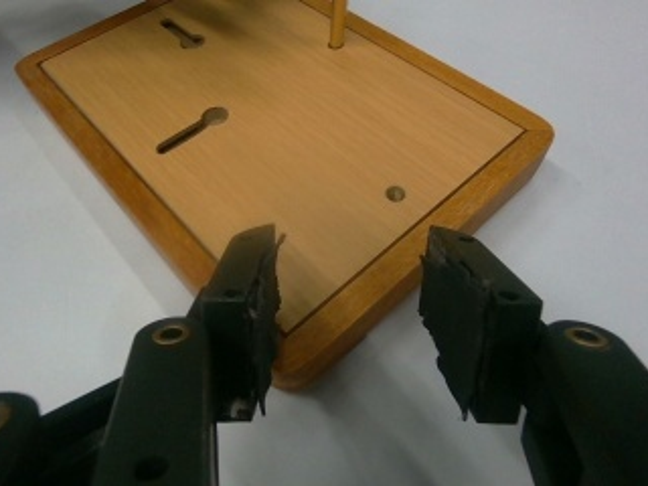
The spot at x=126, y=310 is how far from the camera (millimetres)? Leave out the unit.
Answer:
136
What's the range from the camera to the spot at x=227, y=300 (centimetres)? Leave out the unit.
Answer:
7.0
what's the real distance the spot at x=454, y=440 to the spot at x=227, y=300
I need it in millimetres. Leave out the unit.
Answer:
79
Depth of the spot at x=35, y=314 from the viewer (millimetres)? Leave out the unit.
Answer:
135
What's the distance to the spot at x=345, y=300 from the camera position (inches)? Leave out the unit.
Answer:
4.4
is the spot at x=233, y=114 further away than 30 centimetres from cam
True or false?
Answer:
false
